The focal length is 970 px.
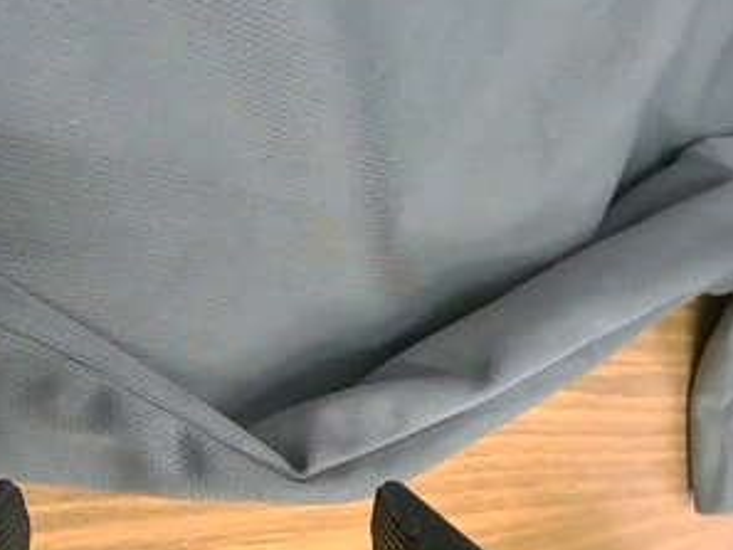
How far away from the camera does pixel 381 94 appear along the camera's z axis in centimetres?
19.7

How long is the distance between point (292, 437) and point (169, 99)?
0.240ft

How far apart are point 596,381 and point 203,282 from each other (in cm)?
16.9

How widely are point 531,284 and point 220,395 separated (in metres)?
0.078

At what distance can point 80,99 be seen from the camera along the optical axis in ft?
0.509

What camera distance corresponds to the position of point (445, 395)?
21.1cm

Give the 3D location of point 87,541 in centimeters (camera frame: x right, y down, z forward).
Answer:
(-6.0, 5.8, 20.0)

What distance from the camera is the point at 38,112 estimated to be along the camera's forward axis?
151 mm

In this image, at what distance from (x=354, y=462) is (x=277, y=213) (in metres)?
0.055

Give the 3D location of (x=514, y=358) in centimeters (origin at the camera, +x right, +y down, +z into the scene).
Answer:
(3.2, 1.9, 21.6)

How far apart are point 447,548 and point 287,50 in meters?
0.100

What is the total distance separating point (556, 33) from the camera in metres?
0.220

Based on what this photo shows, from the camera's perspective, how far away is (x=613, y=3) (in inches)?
8.82

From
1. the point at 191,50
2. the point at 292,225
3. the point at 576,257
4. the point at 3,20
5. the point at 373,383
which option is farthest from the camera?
the point at 576,257

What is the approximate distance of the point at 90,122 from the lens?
158mm

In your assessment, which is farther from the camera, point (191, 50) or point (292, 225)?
point (292, 225)

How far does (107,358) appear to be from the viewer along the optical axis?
0.175 metres

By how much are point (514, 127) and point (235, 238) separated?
0.072 meters

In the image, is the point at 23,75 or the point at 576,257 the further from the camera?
the point at 576,257

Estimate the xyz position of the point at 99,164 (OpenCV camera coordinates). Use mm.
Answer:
(-45, -19, 162)

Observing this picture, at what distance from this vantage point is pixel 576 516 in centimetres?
35.3

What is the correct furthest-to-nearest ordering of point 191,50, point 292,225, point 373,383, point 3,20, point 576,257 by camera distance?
1. point 576,257
2. point 373,383
3. point 292,225
4. point 191,50
5. point 3,20

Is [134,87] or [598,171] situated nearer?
[134,87]
